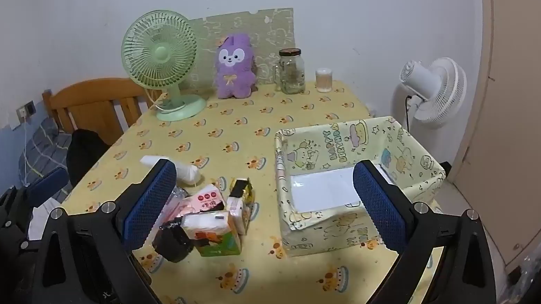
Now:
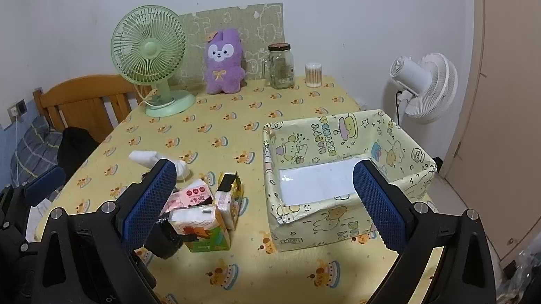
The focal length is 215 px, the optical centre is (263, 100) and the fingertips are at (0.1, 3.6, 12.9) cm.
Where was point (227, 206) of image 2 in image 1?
[239, 212]
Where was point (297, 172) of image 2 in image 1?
[308, 178]
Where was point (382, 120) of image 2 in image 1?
[393, 127]
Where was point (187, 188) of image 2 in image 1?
[199, 193]
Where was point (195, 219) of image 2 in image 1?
[208, 224]
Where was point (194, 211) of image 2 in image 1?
[207, 217]
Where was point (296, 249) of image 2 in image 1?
[306, 254]
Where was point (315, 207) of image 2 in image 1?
[327, 214]
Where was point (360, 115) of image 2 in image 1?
[371, 122]
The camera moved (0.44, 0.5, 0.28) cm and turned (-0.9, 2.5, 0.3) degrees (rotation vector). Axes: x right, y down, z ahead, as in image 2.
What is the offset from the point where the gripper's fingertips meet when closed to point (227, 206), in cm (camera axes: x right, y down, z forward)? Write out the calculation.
Match in image 1: (239, 212)
Lens distortion: too large to triangulate
Estimated depth ≈ 24.0 cm
Right of the camera ≈ -4.4 cm
Down from the camera ≈ 13.1 cm
From the fingertips = (right, down, depth) - fingertips = (-4.4, 13.1, 24.0) - (0.1, 3.6, 12.9) = (-4.5, 9.5, 11.1) cm
Is that point where the fingertips would close? no
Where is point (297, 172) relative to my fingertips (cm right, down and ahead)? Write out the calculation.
Match in image 1: (308, 178)
Lens distortion: small
Corrected for the turn = (308, 178) rotated by (0.9, -2.5, -0.3) degrees = (298, 173)
Shift in x = 298 - 297 = 1 px, too small to triangulate
Estimated depth ≈ 33.3 cm
Right of the camera ≈ 5.4 cm
Down from the camera ≈ 11.7 cm
From the fingertips = (right, down, depth) - fingertips = (5.4, 11.7, 33.3) - (0.1, 3.6, 12.9) = (5.3, 8.1, 20.4) cm
Is that point where the fingertips would close? no
